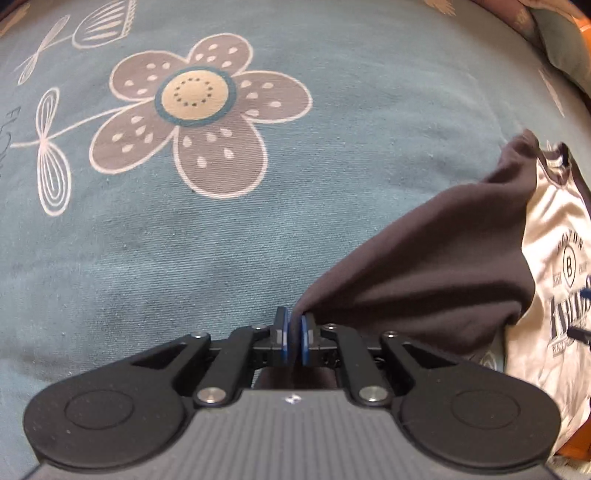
Need depth of the spot at pixel (x=496, y=278) from the camera. Use centimetres. Leave out the unit.
17.2
distance from the spot at pixel (x=288, y=140) to the dark sleeve at pixel (x=436, y=266)? Use centimetres. Leave out the unit.
13.1
What's the z-distance of the dark sleeve at pixel (x=436, y=266) from the camera? Use centimetres. Leave out the unit.
16.8
Distance from camera to the spot at pixel (x=485, y=248): does it exceed 7 cm?
Yes
Estimate the camera's range to the spot at pixel (x=320, y=151). Use centimetres. Leave out the unit.
17.7
I want to know how far the spot at pixel (x=252, y=277) is from the camera. Use centimetres. Leave out the unit.
15.6
Given 10 cm, is the spot at pixel (x=163, y=39) nearer the camera than that?
No
